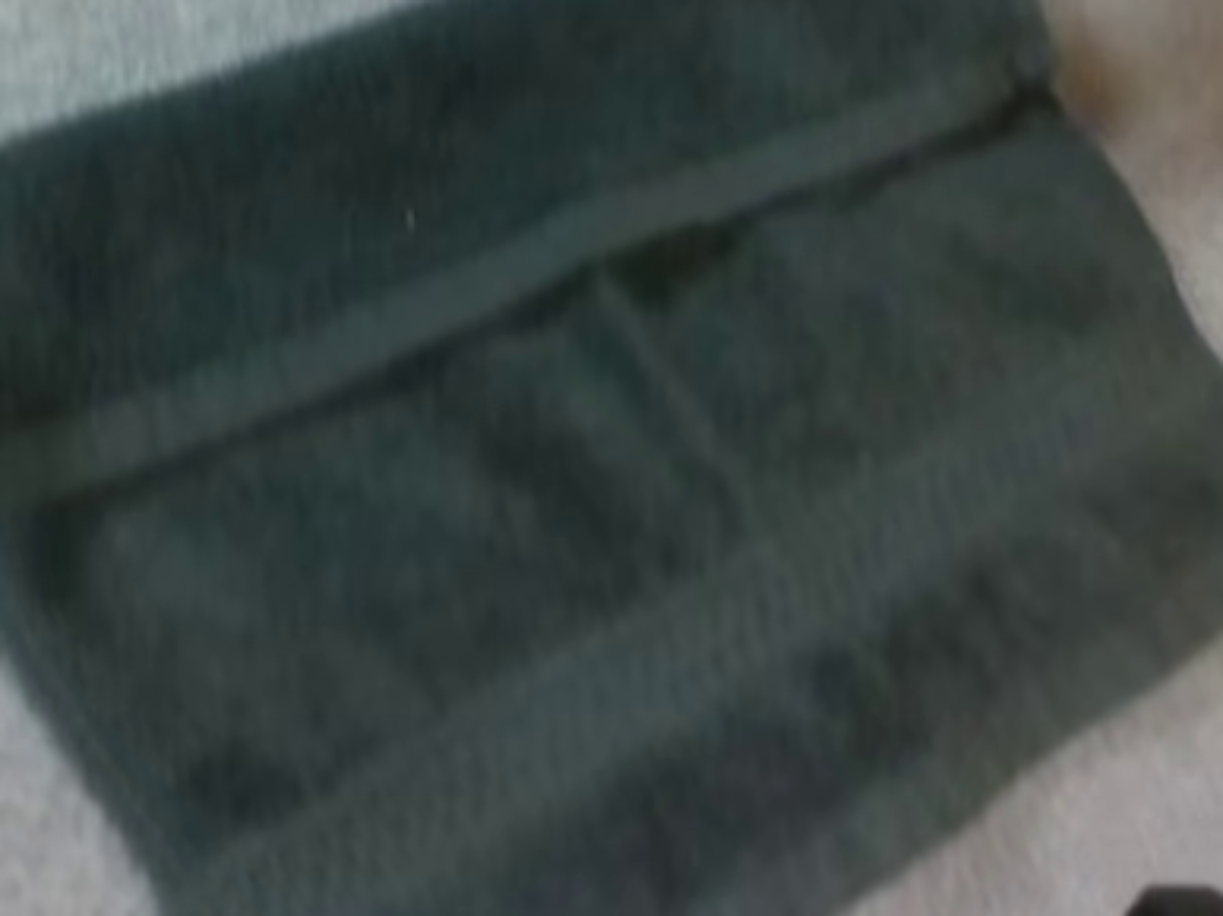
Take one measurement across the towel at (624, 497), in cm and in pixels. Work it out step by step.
Actual span ~ 18.7 cm
Endpoints: (357, 30), (851, 894)
Span in the image = sqrt((851 - 357)**2 + (894 - 30)**2) = 995 px
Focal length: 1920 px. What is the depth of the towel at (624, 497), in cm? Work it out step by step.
Distance from the camera = focal length * actual span / span in the image = 1920 * 18.7 / 995 = 36.1 cm
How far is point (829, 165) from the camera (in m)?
0.408
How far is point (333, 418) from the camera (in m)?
0.348
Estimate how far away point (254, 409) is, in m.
0.343
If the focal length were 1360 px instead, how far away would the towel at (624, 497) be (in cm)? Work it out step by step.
Distance from the camera = focal length * actual span / span in the image = 1360 * 18.7 / 995 = 25.6 cm
